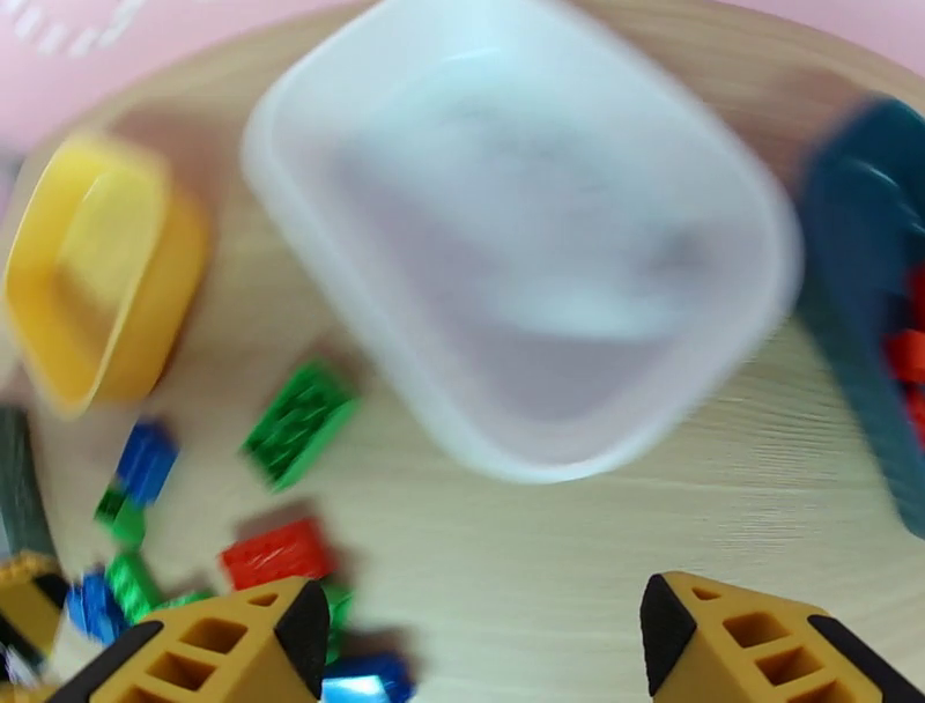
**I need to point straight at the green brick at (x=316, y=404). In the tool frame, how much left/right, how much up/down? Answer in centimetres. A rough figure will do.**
8 centimetres left; 4 centimetres down

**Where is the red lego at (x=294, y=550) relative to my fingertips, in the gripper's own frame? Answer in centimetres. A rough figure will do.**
10 centimetres left; 10 centimetres down; 10 centimetres forward

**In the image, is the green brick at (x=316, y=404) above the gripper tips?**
yes

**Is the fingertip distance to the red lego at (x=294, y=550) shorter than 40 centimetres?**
yes

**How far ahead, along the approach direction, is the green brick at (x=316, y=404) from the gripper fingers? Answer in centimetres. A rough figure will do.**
~14 centimetres

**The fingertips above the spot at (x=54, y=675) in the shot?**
yes

